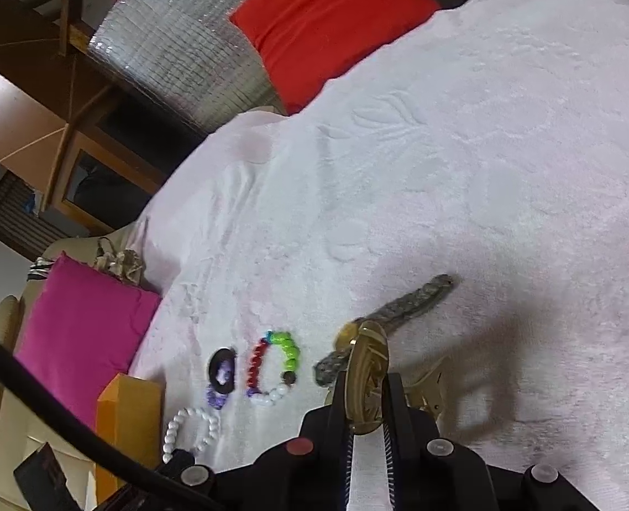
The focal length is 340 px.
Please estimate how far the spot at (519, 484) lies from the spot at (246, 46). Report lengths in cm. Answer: 103.6 cm.
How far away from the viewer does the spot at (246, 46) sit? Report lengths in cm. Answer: 82.3 cm.
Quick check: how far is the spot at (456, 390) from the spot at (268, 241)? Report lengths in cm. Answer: 26.5 cm.
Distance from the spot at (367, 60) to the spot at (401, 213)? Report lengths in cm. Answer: 39.6 cm.
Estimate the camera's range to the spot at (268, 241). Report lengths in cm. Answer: 37.1 cm.
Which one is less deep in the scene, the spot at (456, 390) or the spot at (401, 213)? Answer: The spot at (456, 390).
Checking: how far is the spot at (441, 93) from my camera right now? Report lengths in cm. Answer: 28.9 cm.
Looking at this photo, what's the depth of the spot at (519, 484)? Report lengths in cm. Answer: 5.5 cm.
